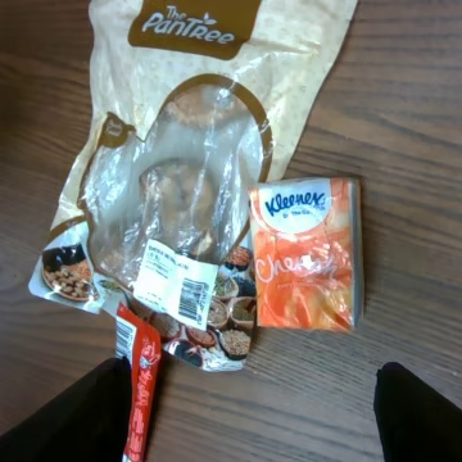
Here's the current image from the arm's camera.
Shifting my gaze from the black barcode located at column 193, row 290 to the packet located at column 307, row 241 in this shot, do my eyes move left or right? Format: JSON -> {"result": "right"}
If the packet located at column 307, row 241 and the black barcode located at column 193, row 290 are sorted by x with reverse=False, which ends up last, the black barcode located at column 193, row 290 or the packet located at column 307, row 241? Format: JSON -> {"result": "the packet"}
